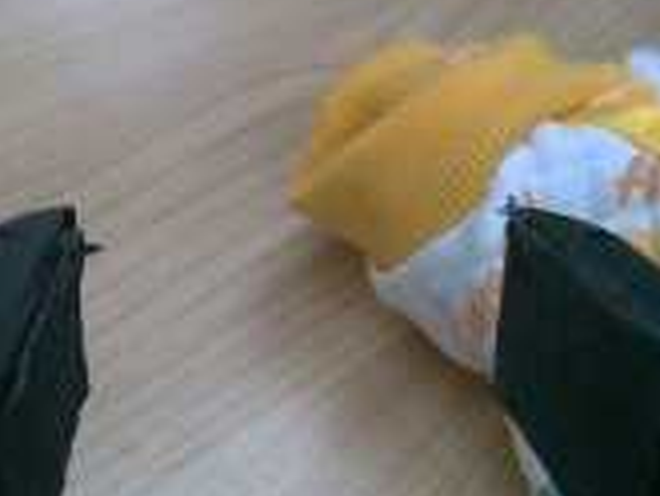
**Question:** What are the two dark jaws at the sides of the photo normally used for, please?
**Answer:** Gripping and picking up objects.

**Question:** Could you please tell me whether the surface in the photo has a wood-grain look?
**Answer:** Yes, it does.

**Question:** Depth estimate for point x=418, y=26, please.
**Answer:** 0.277 meters.

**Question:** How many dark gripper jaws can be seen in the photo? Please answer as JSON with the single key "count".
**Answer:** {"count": 2}

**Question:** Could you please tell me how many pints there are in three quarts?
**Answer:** There are six pints in three quarts.

**Question:** From the camera, how far is point x=598, y=306?
**Answer:** 0.085 meters.

**Question:** quick check: the ribbed orange collar at x=434, y=122 or point x=554, y=390 closer to cam?
**Answer:** Point x=554, y=390.

**Question:** Depth to point x=230, y=410, please.
**Answer:** 0.190 meters.

